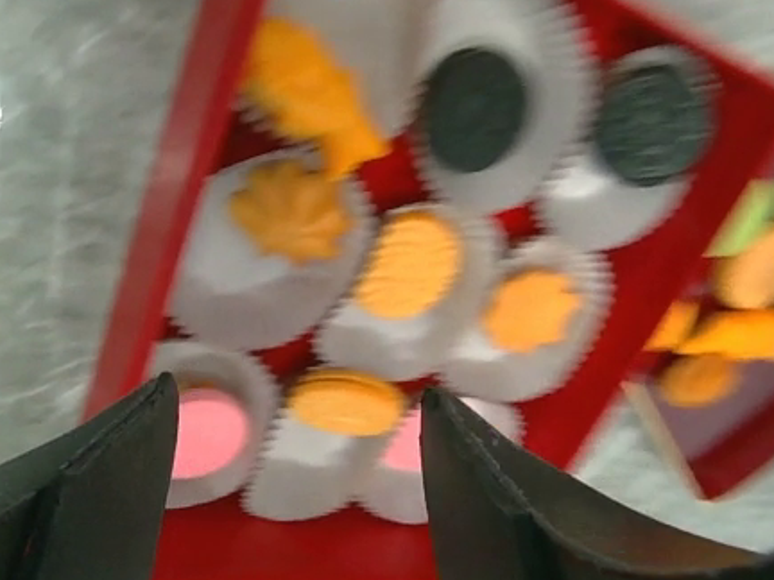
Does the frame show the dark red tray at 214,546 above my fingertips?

No.

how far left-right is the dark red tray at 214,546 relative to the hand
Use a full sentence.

To line the gripper up with the dark red tray at 214,546, it needs to move 4.1 cm to the left.

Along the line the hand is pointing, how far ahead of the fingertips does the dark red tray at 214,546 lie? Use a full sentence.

The fingertips would draw level with the dark red tray at 214,546 after a forward move of 2.9 cm.

